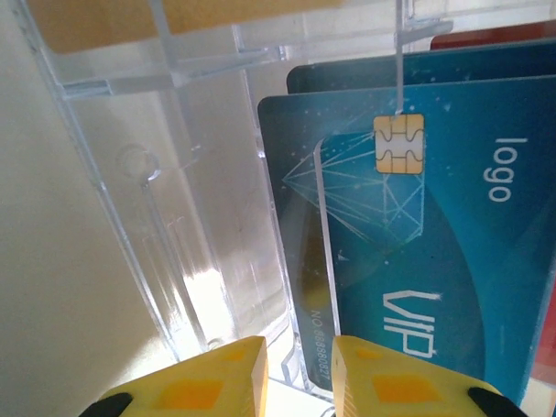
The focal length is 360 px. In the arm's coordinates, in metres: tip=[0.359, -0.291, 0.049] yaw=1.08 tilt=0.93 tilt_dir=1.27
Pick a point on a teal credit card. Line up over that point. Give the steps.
Teal credit card: at (441, 237)
Where the gripper would land: (229, 319)
Gap right in the image ≈ 0.008 m
Gap up in the image ≈ 0.036 m
Image right, in the arm's axes = (cos(yaw), sin(yaw)) = (cos(1.08), sin(1.08)) = (0.471, 0.882)
Image up, in the arm's axes = (-sin(yaw), cos(yaw)) = (-0.882, 0.471)
Move = gap right × image right + gap up × image up = 0.008 × (0.471, 0.882) + 0.036 × (-0.882, 0.471) = (-0.028, 0.024) m
New position = tip + move = (0.359, -0.291) + (-0.028, 0.024) = (0.331, -0.267) m
Length of the move = √((-0.028)² + 0.024²) = 0.037 m
Lined up before the move (within 0.02 m)? 0.037 ≥ 0.02, so no
